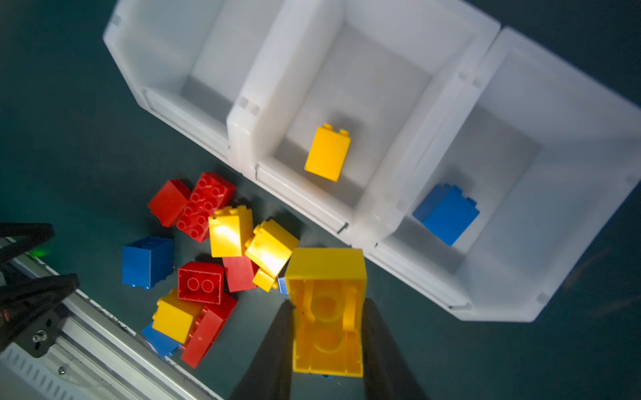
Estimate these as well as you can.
- If the yellow brick at pixel [232, 222] and the blue lego at pixel [446, 211] were both pushed leftward across the camera's view, which of the blue lego at pixel [446, 211] or the yellow brick at pixel [232, 222] would be in the lead?
= the yellow brick
- If this photo were turned upside down, would the blue lego at pixel [446, 211] show up to the left or right of the yellow brick at pixel [232, 222]?
= left
